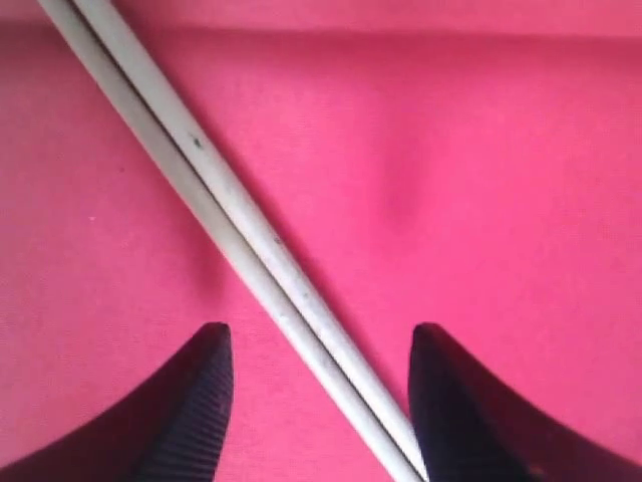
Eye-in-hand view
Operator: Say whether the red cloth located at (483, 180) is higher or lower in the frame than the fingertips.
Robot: The red cloth located at (483, 180) is higher in the frame.
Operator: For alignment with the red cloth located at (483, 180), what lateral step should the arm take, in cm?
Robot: To line the gripper up with the red cloth located at (483, 180), it needs to move 4 centimeters to the right.
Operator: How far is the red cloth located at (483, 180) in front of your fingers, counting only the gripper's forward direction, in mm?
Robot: The remaining forward travel before the fingers are even with the red cloth located at (483, 180) is 25 millimeters.
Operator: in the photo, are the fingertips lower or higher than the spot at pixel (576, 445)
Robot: In the photo, the fingertips appear higher than the spot at pixel (576, 445).
